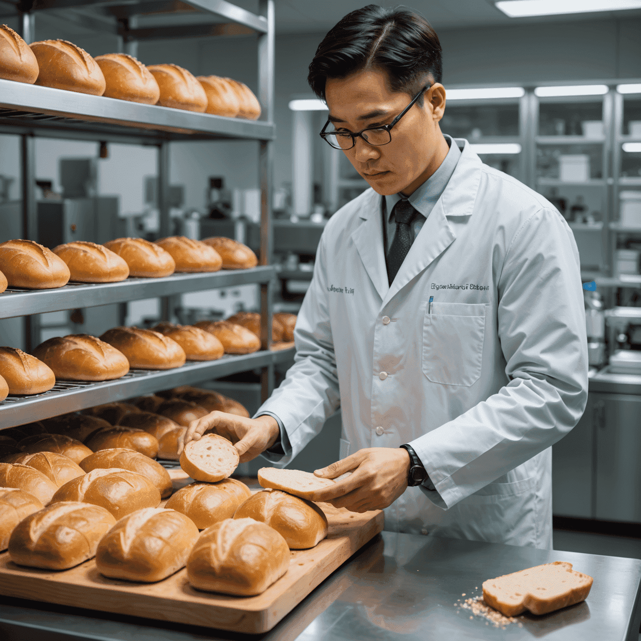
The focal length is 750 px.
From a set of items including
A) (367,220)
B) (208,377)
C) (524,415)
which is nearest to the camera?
(524,415)

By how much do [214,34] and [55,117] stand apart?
2.93 feet

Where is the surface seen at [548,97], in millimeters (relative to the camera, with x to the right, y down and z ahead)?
(1949, -1899, 6371)

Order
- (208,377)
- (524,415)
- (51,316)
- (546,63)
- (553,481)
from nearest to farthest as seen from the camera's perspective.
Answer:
(524,415)
(208,377)
(553,481)
(51,316)
(546,63)

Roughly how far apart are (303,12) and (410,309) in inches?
240

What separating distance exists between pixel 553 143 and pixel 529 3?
128cm

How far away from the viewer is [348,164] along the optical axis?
7559 millimetres

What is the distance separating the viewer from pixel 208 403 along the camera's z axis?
2.37 m

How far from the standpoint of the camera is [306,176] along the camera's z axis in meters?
8.27

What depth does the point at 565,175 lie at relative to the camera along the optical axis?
20.9 feet

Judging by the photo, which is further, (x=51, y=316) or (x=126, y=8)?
(x=51, y=316)

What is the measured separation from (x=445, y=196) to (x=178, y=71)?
1.02m

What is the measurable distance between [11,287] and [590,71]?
653 centimetres

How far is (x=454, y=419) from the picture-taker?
1.48m

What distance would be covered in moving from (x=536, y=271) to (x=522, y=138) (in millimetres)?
5111

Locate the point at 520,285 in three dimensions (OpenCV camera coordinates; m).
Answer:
(0.39, -0.07, 1.45)

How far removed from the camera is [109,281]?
1.91 metres

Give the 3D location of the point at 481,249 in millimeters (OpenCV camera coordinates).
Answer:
(333, -147, 1544)

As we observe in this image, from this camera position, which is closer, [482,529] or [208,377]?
[482,529]

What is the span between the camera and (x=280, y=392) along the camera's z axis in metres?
1.72

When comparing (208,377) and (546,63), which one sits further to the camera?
(546,63)

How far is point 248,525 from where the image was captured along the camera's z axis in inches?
44.6

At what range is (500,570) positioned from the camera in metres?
1.27
